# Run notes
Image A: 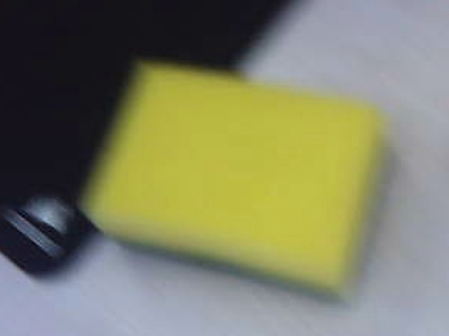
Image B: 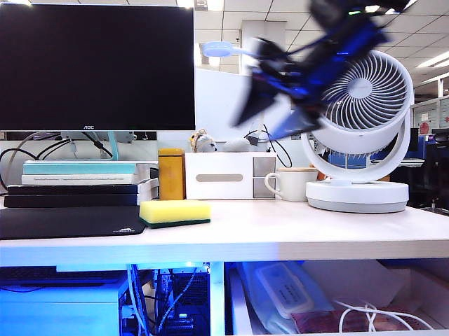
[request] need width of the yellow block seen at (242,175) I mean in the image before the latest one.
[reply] 0.071 meters.
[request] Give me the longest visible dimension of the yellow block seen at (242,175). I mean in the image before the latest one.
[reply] 0.107 meters.
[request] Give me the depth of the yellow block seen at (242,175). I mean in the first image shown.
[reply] 0.257 meters.
